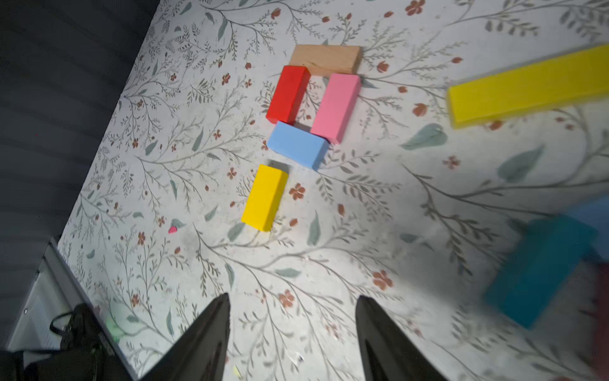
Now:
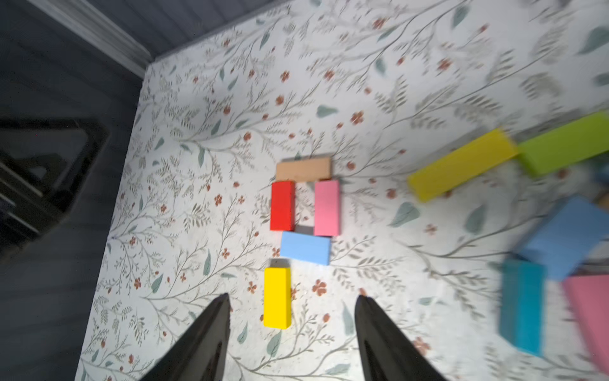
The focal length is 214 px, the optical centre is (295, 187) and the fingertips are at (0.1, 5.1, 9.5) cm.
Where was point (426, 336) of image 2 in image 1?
[392, 272]
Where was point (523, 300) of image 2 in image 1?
[535, 271]
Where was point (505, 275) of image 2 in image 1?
[525, 238]
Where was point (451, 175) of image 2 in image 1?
[511, 96]
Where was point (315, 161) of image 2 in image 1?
[340, 49]
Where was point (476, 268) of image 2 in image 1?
[490, 221]
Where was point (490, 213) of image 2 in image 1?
[544, 162]
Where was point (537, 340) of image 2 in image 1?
[531, 320]
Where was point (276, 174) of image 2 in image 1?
[291, 59]
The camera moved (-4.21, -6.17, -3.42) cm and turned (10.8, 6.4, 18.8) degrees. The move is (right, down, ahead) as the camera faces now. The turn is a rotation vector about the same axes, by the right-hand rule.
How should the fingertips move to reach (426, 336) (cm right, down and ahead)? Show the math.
Same point in image 1: (392, 272)
Lens distortion: small, but non-square pixels can throw off triangulation
Depth by eye ~ 19.9 cm
Right of the camera ~ 12.3 cm
Down from the camera ~ 13.0 cm
From the fingertips = (right, down, depth) - fingertips = (12.3, 13.0, 19.9) - (0.1, 5.1, 9.5) = (12.2, 7.9, 10.4) cm
Between the fingers? no
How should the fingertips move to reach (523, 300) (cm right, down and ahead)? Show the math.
Same point in image 1: (535, 271)
Lens distortion: small
With the camera's turn undone = (535, 271) rotated by (-10.8, -6.4, -18.8) degrees = (517, 231)
Disparity in y = 231 - 300 = -69 px
Pixels from centre = 231 - 187 = 44 px
Depth = (focal length * move down - pixels from centre * move ahead) / disparity = (214 * (-6.17) - 44 * (-3.42)) / (-69) = (-1320.38 - (-150.48)) / (-69) = -1169.9 / (-69) = 17.0 cm
Right of the camera ~ 18.3 cm
Down from the camera ~ 8.5 cm
From the fingertips = (right, down, depth) - fingertips = (18.3, 8.5, 17.0) - (0.1, 5.1, 9.5) = (18.2, 3.4, 7.5) cm
Between the fingers? no
